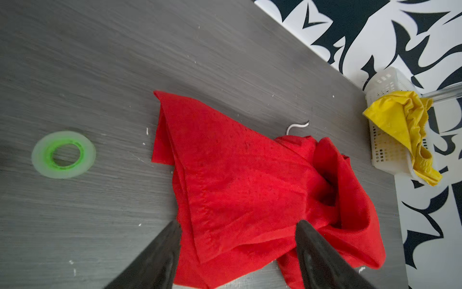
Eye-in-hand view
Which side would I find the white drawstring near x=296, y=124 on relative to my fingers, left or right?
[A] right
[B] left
A
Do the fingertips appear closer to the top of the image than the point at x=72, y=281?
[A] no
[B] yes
B
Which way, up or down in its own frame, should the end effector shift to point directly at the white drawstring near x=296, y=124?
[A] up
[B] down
B
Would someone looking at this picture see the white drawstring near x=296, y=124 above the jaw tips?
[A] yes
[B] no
A
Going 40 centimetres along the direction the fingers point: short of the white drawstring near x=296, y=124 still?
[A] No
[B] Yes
A
